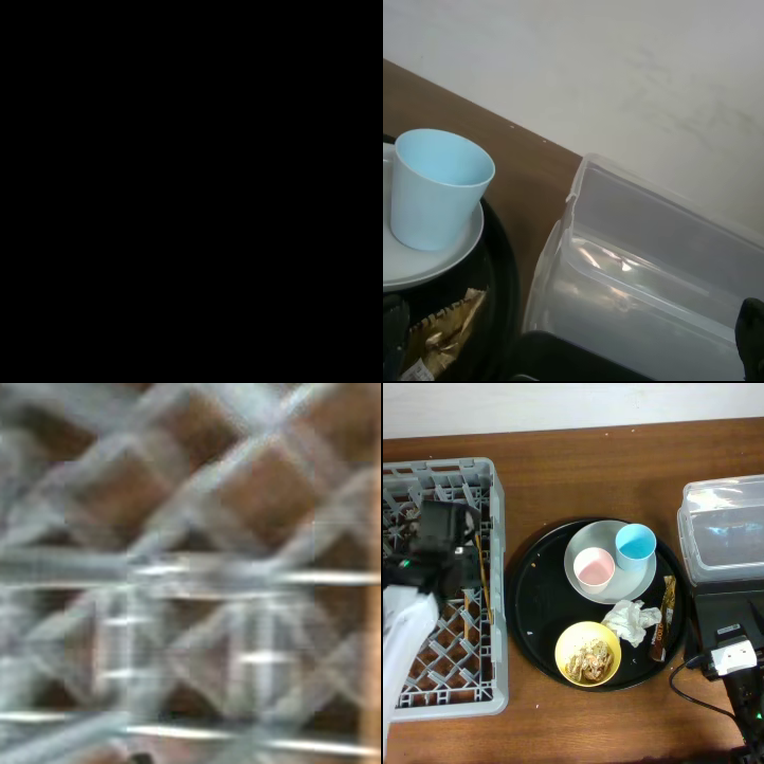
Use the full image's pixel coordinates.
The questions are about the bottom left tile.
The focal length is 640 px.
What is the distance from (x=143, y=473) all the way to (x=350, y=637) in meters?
0.101

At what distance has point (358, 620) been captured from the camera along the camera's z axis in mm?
210

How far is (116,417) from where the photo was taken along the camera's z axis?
9.49 inches

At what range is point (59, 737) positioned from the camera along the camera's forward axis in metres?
0.202

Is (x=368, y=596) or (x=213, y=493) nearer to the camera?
(x=368, y=596)

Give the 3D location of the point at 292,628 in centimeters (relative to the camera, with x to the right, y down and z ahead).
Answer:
(3.5, 1.9, 21.5)

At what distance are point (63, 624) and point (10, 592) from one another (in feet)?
0.079

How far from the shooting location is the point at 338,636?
21.1 cm

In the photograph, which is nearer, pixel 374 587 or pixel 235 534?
pixel 374 587

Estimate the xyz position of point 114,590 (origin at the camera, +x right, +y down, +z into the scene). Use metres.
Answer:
(-0.026, 0.006, 0.238)

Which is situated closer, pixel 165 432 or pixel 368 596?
pixel 368 596

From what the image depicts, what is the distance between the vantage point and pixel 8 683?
251 millimetres

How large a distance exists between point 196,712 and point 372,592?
75 mm

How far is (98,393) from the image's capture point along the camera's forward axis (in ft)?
0.748

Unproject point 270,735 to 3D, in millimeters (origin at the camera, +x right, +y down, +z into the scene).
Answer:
(28, 55, 217)

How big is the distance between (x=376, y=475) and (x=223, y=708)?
0.096m

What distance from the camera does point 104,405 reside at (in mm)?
235

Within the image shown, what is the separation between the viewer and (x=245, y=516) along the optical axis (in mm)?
233

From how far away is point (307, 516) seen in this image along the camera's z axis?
220 mm

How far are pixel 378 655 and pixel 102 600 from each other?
0.331 ft

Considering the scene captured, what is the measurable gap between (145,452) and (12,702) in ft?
0.343
